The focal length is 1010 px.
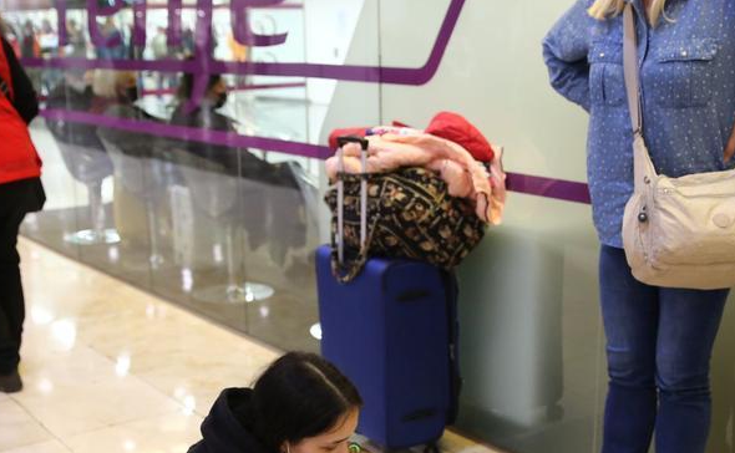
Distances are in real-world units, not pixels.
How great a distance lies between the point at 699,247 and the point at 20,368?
10.4 ft

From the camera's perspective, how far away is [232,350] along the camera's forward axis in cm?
452

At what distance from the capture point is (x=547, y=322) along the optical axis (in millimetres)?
3179

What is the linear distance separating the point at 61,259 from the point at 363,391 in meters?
3.95

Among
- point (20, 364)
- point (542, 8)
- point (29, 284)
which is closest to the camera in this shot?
point (542, 8)

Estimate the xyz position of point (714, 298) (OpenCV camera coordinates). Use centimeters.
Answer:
(79, 16, 225)

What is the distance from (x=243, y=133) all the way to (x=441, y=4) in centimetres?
155

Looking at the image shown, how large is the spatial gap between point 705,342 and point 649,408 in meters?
0.27

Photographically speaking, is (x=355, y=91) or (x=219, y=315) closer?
(x=355, y=91)

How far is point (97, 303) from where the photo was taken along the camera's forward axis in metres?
5.43

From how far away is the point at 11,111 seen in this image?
3988mm

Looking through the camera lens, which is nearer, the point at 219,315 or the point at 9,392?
the point at 9,392

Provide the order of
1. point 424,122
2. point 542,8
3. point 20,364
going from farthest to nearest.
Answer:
1. point 20,364
2. point 424,122
3. point 542,8

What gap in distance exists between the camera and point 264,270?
469cm

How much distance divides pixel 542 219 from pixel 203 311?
2.47 m

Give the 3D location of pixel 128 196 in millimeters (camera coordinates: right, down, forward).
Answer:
(-1382, -171, 5944)

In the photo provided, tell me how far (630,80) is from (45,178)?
565cm

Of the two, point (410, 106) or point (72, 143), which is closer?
point (410, 106)

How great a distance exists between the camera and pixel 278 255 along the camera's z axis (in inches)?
181

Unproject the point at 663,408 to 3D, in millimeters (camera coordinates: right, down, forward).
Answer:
(711, 438, 2361)

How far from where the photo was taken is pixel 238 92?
471 cm

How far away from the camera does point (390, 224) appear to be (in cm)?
307

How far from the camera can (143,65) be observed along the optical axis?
213 inches
